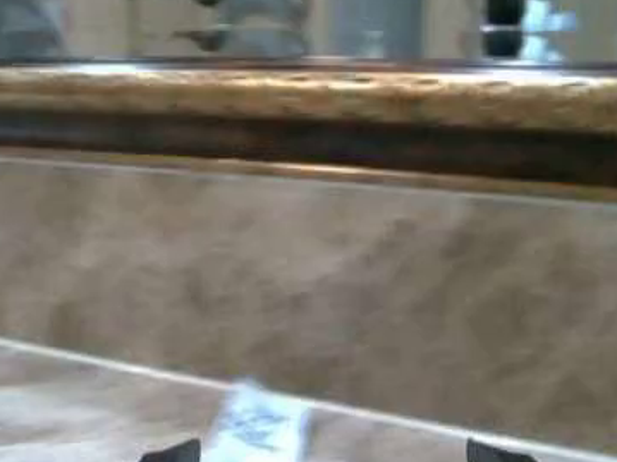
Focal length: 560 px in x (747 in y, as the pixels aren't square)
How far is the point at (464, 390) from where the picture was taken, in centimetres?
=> 36.7 cm.
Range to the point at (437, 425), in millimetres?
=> 377 mm.
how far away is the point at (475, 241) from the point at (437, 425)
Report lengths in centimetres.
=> 10.1 cm.
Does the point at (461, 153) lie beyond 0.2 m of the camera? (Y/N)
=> Y.
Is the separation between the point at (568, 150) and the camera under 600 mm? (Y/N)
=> Y.
